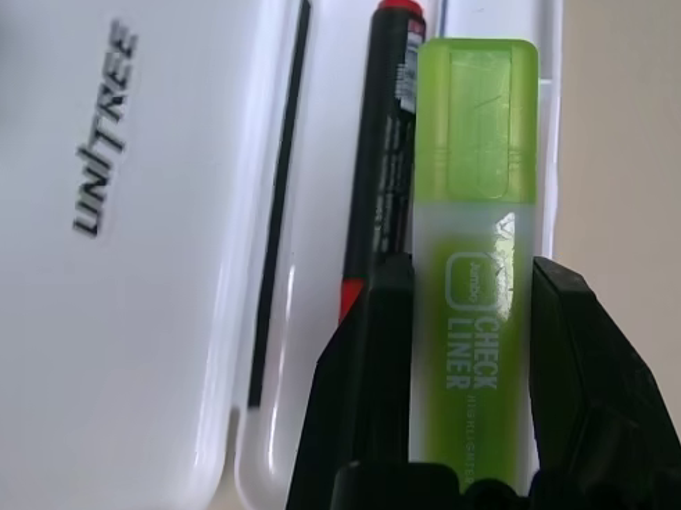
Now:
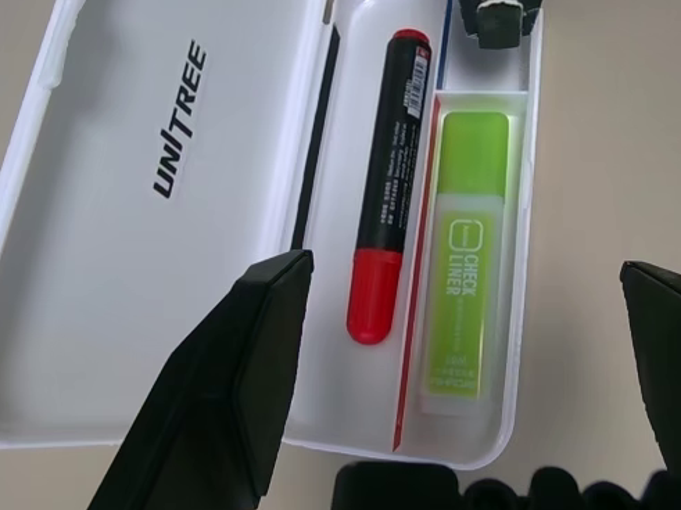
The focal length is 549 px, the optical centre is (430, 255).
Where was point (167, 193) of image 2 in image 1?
[93, 231]
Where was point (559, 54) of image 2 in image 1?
[584, 29]
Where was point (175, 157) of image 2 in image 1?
[100, 182]
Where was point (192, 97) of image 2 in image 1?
[119, 98]
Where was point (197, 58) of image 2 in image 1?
[123, 44]
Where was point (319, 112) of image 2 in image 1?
[289, 104]
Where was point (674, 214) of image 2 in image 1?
out of view
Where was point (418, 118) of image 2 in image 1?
[413, 112]
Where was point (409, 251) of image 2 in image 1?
hidden
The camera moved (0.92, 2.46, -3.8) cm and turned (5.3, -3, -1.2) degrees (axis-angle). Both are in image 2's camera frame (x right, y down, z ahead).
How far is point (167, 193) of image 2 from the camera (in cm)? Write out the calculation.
In image 1: (93, 231)
Lens distortion: small
Without the rotation = (93, 231) rotated by (-5.3, 3, 1.2) degrees = (132, 275)
Parallax in y = 275 - 193 = 82 px
Pixels from centre = 275 - 255 = 20 px
Depth = (focal length × move down - pixels from centre × move ahead) / parallax = (549 × 2.46 - 20 × (-3.8)) / 82 = (1350.54 - (-76)) / 82 = 1426.54 / 82 = 17.4 cm
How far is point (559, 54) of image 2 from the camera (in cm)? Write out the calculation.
In image 1: (584, 29)
Lens distortion: small
Without the rotation = (584, 29) rotated by (-5.3, 3, 1.2) degrees = (614, 87)
Parallax in x = 614 - 559 = 55 px
Pixels from centre = 614 - 430 = 184 px
Depth = (focal length × move right - pixels from centre × move ahead) / parallax = (549 × 0.92 - 184 × (-3.8)) / 55 = (505.08 - (-699.2)) / 55 = 1204.28 / 55 = 21.9 cm
